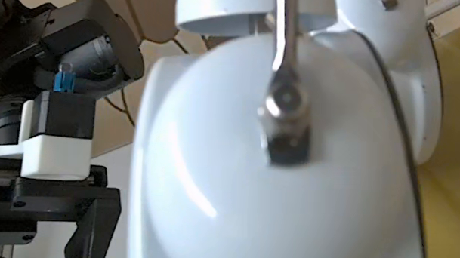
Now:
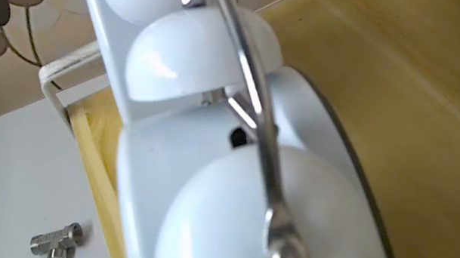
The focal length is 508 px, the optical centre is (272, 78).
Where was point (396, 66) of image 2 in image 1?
out of view
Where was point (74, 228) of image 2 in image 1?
out of view
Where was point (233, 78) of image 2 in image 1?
moved
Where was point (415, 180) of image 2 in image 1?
out of view
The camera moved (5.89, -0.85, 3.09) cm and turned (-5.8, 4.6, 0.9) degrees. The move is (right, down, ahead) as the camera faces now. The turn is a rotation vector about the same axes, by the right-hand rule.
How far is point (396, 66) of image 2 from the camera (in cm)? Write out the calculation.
In image 1: out of view, so can't triangulate
Estimated depth ≈ 23.8 cm
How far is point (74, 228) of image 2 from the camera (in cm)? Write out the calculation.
In image 1: out of view, so can't triangulate
Estimated depth ≈ 60.3 cm
